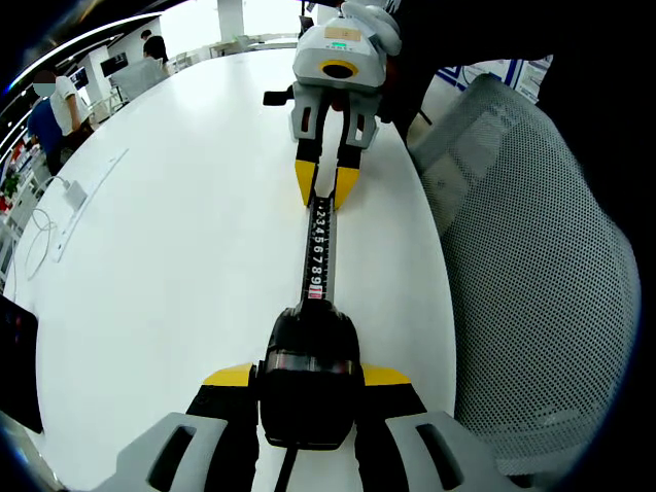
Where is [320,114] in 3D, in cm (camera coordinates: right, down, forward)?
(-0.6, -13.4, 19.3)

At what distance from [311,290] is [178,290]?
0.131 m

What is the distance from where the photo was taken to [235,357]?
0.149 metres

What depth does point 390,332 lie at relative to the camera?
16.9cm

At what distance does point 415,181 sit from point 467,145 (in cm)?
9.9

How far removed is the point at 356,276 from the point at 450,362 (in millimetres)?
122

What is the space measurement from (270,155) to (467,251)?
28.8 centimetres

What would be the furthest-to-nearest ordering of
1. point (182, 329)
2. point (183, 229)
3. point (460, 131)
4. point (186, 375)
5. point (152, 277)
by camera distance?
point (460, 131) → point (183, 229) → point (152, 277) → point (182, 329) → point (186, 375)

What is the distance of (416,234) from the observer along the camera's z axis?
8.84 inches

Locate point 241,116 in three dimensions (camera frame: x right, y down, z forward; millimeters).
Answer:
(-169, -263, 359)

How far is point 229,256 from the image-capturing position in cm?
19.6

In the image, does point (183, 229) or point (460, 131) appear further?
point (460, 131)

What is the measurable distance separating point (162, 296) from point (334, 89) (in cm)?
27.2

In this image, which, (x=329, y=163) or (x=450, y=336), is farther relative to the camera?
(x=329, y=163)

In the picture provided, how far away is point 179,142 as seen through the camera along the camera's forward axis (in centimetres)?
31.8

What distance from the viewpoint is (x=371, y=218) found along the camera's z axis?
0.755 ft

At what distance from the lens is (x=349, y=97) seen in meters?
0.181

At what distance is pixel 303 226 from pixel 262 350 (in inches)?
4.88

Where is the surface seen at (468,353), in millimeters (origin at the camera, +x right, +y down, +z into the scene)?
(150, 110, 175)

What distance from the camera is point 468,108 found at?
216mm

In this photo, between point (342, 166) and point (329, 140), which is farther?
point (329, 140)

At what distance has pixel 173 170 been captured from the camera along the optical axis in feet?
0.885

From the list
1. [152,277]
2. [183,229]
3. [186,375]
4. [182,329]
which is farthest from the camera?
[183,229]
